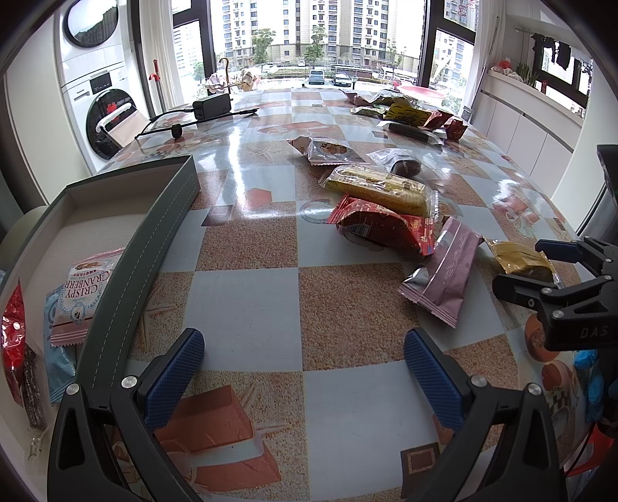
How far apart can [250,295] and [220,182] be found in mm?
130

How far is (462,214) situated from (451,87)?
232.8 centimetres

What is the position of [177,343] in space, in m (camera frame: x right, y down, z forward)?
(-0.055, 0.035, 0.090)

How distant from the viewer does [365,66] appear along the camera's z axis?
2.231 meters

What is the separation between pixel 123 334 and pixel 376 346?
0.132 metres

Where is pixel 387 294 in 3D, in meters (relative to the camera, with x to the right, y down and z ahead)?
(0.048, 0.018, 0.130)

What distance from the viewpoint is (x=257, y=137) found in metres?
0.271

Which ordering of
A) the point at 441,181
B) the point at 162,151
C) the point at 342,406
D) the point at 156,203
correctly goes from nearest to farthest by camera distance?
1. the point at 342,406
2. the point at 156,203
3. the point at 441,181
4. the point at 162,151

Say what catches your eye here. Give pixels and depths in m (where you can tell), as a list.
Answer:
- gold bar [517, 261]
- grey tray [154, 235]: 0.127 m
- Crispy Cranberry packet [83, 297]

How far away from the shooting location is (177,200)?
0.510 feet

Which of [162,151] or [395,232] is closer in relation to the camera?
[395,232]

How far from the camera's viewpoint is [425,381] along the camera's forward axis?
8.2cm

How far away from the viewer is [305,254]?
0.149 m

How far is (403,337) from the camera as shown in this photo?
0.372 ft

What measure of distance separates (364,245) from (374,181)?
0.061 meters

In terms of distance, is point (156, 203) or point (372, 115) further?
point (372, 115)

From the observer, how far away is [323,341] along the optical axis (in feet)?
0.372

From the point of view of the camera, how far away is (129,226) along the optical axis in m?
0.166
